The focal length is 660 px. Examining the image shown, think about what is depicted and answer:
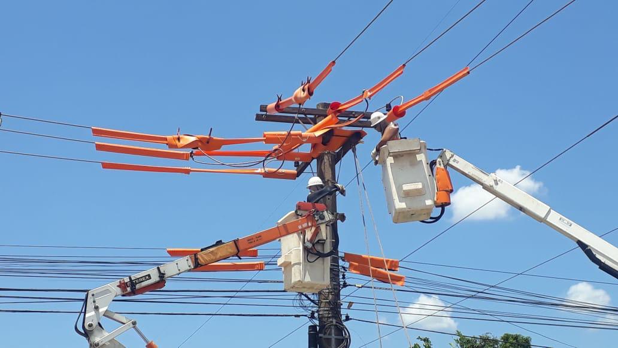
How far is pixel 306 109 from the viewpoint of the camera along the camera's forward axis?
39.3 feet

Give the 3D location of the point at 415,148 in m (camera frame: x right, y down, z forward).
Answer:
(1.51, -0.36, 9.34)

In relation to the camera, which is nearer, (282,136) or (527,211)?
(527,211)

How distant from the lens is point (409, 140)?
9367mm

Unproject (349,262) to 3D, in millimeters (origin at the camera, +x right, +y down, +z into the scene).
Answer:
(737, 1617, 11992)

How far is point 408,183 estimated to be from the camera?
365 inches

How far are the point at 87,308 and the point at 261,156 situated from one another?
3.67 metres

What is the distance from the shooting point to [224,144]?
10.5 metres

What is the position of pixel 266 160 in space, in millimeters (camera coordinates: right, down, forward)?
(-703, -229, 10953)

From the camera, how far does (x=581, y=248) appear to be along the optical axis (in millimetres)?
8633

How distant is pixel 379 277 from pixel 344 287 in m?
0.92

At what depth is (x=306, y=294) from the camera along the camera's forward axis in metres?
11.5

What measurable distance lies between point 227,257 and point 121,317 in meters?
1.81

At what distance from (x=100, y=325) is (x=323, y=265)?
3.36 metres

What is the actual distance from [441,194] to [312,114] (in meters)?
3.55

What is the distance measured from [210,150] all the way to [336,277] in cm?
308

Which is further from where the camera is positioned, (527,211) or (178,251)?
(178,251)

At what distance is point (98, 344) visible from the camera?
901 centimetres

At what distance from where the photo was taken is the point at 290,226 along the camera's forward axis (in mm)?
10117

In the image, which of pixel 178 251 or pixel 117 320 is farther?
pixel 178 251

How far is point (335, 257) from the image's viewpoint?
11.4 metres
